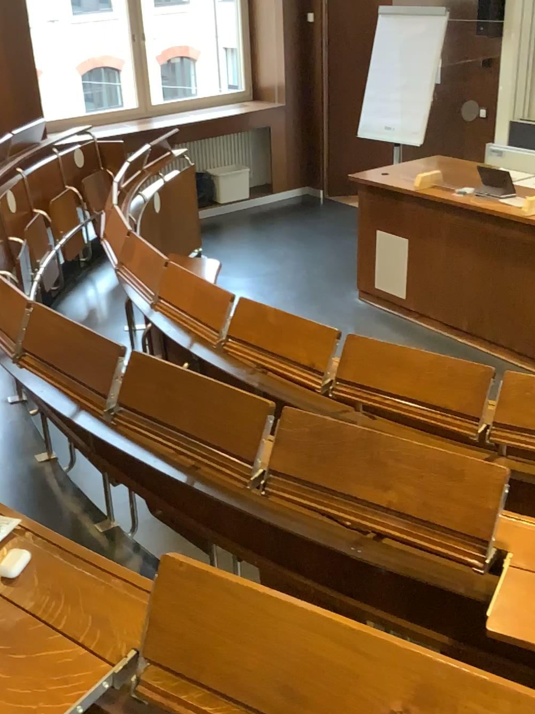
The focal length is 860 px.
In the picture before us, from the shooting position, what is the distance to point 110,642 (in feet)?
4.29

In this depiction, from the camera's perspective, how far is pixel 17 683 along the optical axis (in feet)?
4.07

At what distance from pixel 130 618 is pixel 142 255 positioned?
2902 millimetres

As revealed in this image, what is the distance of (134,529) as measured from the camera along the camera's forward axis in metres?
3.31

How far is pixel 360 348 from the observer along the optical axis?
2875 millimetres

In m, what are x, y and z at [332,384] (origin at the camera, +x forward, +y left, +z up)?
(2.96, -0.22, -0.09)

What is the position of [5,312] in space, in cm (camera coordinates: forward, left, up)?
(301, 92, 16)

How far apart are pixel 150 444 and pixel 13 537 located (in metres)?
0.89

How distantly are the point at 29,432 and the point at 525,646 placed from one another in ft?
9.34

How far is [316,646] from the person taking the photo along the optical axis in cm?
109

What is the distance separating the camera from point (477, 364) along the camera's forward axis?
2.72 metres

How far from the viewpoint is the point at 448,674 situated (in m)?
1.02

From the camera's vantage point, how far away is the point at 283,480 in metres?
2.07

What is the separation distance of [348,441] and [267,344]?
1.25 meters

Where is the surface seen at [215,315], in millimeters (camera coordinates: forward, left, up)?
(3458, 210, 164)

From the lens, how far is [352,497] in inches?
77.3
